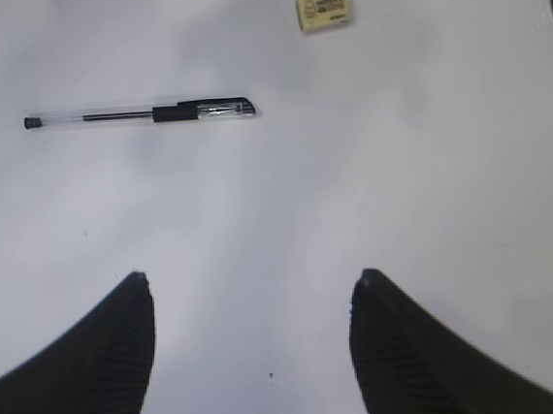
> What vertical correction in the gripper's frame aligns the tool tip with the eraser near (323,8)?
4.9 cm up
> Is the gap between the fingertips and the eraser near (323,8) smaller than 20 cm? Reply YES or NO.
NO
